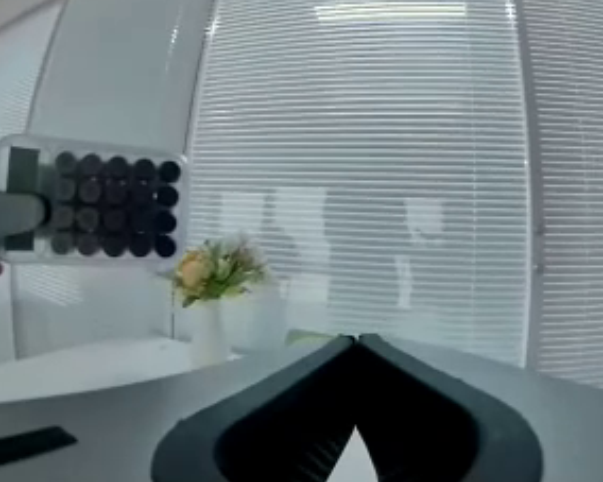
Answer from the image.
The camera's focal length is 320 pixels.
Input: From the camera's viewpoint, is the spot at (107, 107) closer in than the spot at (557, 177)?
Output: No.
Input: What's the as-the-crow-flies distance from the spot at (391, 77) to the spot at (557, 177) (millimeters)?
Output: Somewhere around 542 mm.
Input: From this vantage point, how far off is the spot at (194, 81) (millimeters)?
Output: It's about 1020 mm away.
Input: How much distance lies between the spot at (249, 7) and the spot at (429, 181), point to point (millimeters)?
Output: They're about 864 mm apart.
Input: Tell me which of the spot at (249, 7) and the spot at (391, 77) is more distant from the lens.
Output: The spot at (249, 7) is the farther one.
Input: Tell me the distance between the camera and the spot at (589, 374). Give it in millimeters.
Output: I'd say 652 mm.
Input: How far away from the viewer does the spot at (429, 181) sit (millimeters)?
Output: It's 778 mm away.
